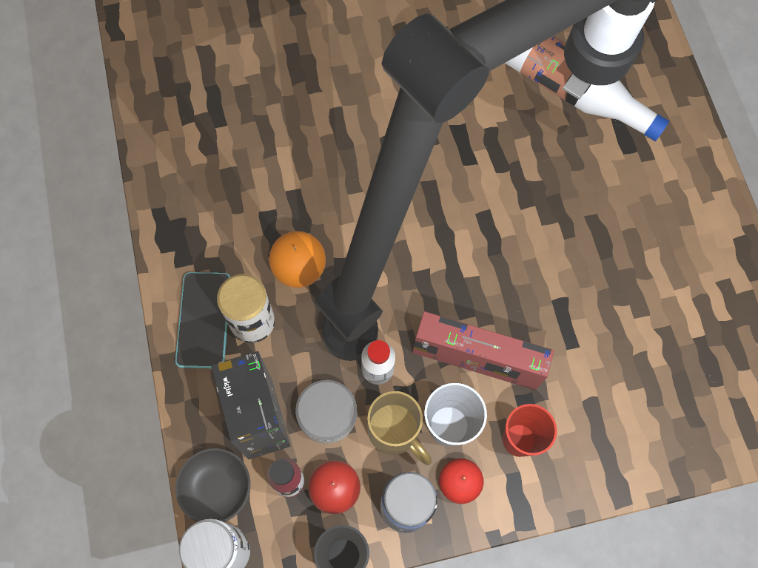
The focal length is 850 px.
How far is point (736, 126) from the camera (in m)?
2.319
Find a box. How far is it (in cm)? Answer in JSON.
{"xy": [483, 351], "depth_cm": 115.2}
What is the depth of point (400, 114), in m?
0.749
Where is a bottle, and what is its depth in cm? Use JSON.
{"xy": [286, 478], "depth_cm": 106.3}
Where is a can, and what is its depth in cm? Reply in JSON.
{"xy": [326, 411], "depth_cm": 117.5}
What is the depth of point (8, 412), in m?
2.034
